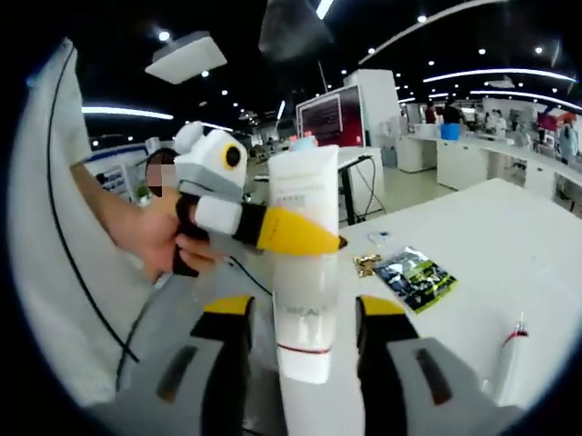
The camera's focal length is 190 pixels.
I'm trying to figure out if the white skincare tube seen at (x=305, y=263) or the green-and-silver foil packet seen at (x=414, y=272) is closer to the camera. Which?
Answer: The white skincare tube, I think.
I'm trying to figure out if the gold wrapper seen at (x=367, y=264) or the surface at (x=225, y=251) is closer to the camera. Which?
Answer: The surface at (x=225, y=251), I think.
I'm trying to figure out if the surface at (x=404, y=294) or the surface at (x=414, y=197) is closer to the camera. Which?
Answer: The surface at (x=404, y=294), I think.
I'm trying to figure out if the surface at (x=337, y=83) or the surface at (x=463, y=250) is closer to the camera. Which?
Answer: The surface at (x=463, y=250), I think.
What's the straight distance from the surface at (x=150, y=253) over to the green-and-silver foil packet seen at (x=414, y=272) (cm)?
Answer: Estimated: 41.4 cm.
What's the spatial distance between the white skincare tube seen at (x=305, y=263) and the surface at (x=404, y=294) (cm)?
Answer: About 26.2 cm, straight-line.
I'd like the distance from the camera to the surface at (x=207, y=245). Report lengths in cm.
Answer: It's about 15.4 cm away.
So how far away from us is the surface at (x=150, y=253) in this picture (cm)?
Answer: Somewhere near 14.3 cm.
